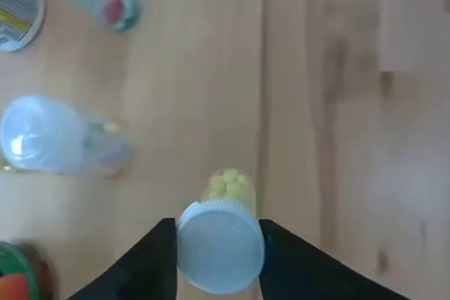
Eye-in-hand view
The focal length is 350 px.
how wide the small bottle at x=59, y=139 is?
Answer: My estimate is 2.9cm.
Determine the length of the small bottle at x=59, y=139.
Answer: It comes to about 6.4cm.
which one closer to camera, the cap at x=220, y=238 or the small bottle at x=59, y=139?
Answer: Pretty sure it's the cap.
For the log: distance between the cap at x=220, y=238 and the small bottle at x=59, y=139?
Answer: 8.2cm
